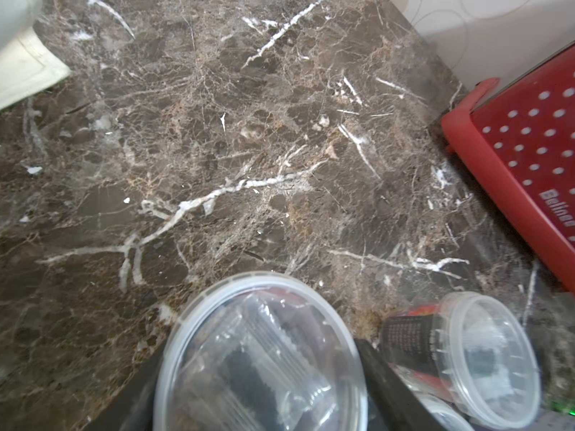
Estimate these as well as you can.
Tell me the distance between the toaster seen at x=539, y=167 and the spot at x=253, y=217. I need it in centimeters.
~30.4 cm
Guess how far the toaster seen at x=539, y=167 is from the lens. I need it in centimeters.
~27.8 cm
How much distance separates the camera from the spot at x=110, y=146, in centimeters?
~16.2 cm
Relative to the camera, is the spot at x=376, y=223 nearer than the spot at x=161, y=207? Write 1 for yes and 0 for no.
0
